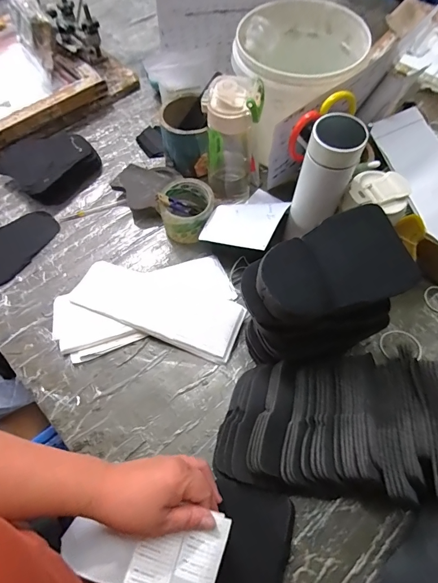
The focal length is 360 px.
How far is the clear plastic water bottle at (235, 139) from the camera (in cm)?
56.9
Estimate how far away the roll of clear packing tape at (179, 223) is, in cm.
61.0
